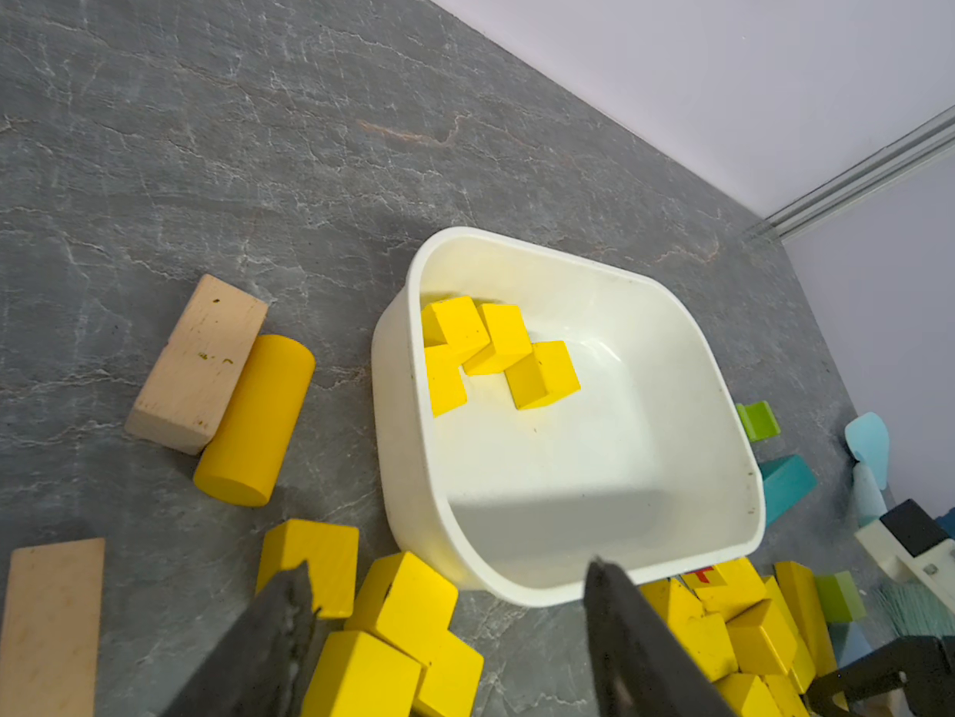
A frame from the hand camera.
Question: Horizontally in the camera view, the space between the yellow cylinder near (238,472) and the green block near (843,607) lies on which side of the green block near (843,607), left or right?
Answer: Left.

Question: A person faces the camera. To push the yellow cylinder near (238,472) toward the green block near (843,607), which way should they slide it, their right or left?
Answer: Left.

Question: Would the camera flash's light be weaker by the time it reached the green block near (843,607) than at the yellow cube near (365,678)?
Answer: Yes.

